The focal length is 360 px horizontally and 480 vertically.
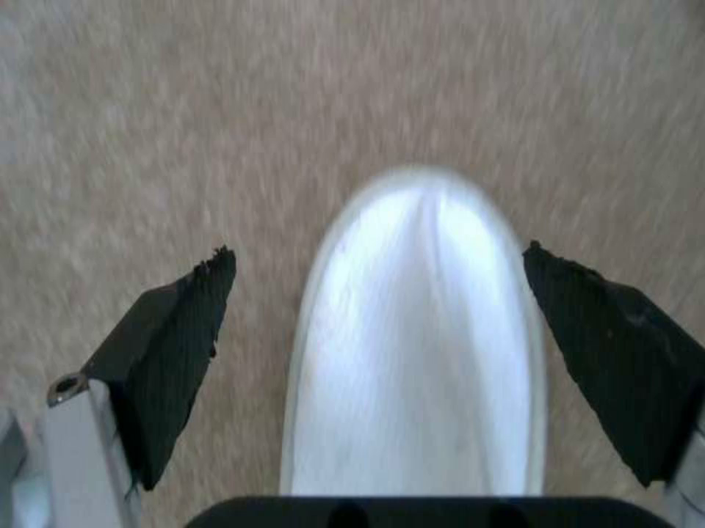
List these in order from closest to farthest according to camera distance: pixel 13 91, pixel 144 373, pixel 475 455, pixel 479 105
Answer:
pixel 144 373 → pixel 475 455 → pixel 479 105 → pixel 13 91

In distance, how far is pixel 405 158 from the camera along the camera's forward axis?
19.2 centimetres

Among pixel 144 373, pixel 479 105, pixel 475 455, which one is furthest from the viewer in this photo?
pixel 479 105

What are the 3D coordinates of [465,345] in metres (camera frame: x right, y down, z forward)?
(0.051, 0.027, 0.163)

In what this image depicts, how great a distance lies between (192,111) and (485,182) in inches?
7.08

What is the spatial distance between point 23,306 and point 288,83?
177 mm

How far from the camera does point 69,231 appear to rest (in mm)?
209

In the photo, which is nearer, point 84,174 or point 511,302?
point 511,302

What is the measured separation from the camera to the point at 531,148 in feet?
0.598

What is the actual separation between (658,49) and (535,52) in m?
0.061

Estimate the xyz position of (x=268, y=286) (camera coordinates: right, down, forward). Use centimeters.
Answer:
(-4.4, 0.8, 18.3)

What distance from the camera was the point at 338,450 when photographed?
160mm

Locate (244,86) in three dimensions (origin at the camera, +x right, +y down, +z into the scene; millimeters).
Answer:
(-69, -85, 224)

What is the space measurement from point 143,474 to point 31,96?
0.933ft

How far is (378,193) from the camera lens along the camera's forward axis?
0.188m

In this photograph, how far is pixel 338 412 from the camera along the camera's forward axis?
0.539ft

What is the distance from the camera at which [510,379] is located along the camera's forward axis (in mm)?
156

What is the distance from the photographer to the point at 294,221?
0.191 meters

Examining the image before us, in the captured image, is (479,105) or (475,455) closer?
(475,455)

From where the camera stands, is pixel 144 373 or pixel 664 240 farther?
pixel 664 240

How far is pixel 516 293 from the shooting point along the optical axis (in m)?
0.164

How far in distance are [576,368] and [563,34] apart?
0.556 ft

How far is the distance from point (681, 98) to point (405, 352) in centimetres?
16.9
